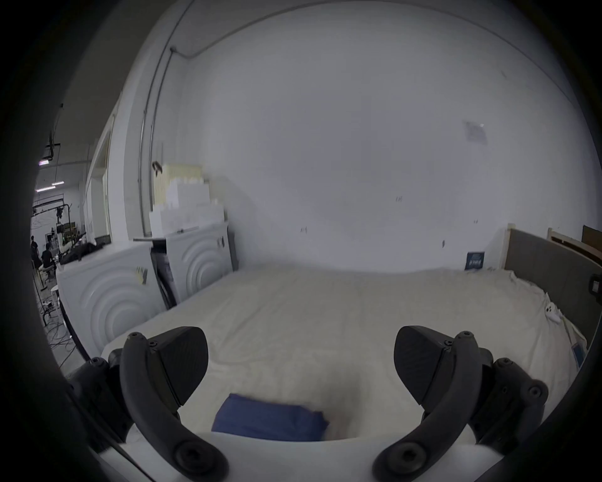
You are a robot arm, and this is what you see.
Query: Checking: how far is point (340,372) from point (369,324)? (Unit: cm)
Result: Approx. 24.5 centimeters
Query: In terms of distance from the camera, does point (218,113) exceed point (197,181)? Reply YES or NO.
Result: YES
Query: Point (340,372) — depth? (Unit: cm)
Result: Approx. 39.4 centimeters
